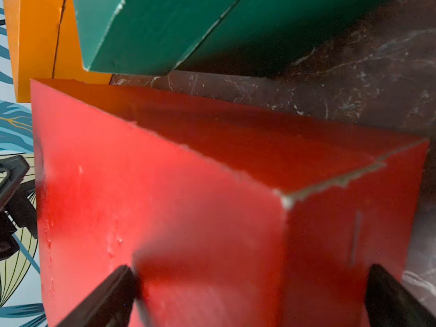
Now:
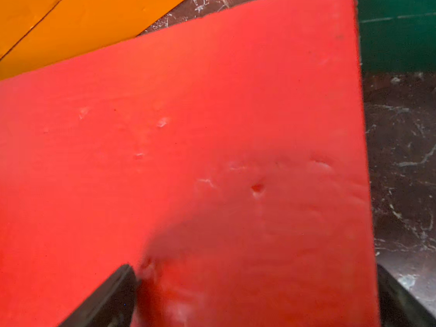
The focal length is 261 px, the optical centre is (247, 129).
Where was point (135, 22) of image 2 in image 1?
hidden
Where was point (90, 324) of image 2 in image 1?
on the gripper
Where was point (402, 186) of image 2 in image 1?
[300, 84]
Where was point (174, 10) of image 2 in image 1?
out of view
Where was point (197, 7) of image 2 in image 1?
out of view
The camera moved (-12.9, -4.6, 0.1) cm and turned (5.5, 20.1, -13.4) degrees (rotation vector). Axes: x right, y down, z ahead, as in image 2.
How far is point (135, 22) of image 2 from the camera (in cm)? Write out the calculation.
Match in image 1: hidden, so can't triangulate
Depth ~ 29.1 cm
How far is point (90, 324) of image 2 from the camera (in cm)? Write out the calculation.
Match in image 1: it moves with the camera, so can't triangulate
Depth ~ 7.0 cm
